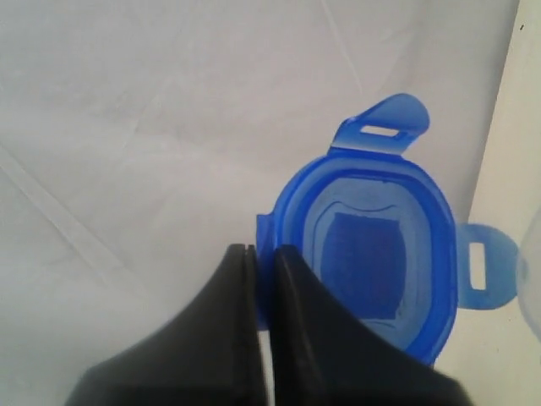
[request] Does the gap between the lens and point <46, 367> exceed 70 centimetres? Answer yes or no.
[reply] no
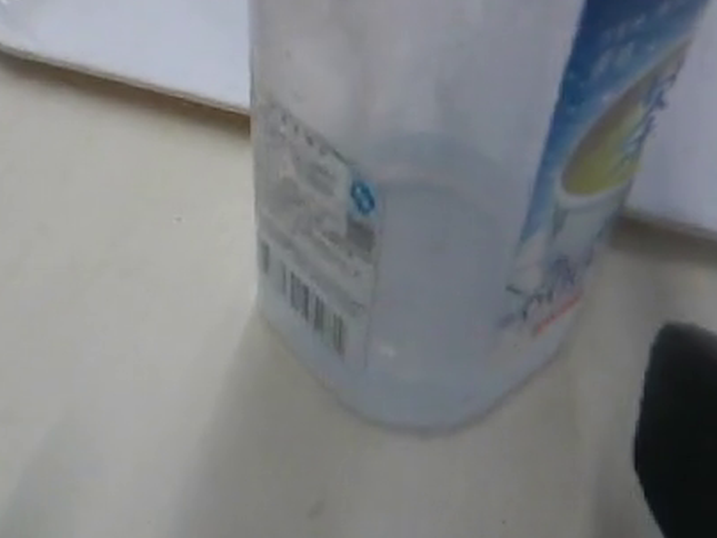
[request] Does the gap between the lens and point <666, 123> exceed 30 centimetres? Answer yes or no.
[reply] no
